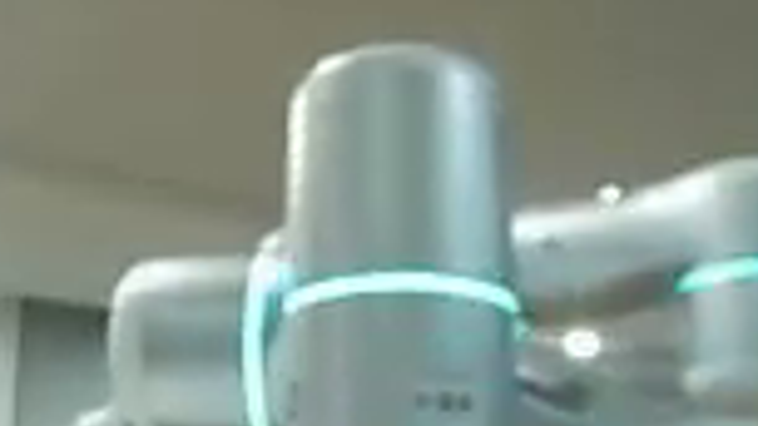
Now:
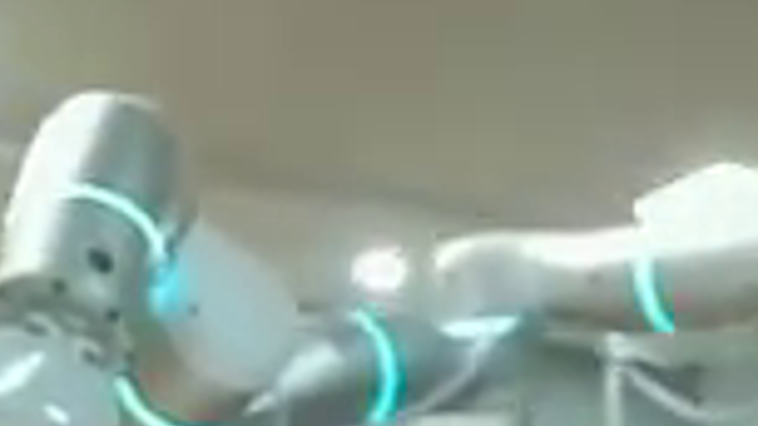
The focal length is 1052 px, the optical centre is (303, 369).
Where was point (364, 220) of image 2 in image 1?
[239, 230]
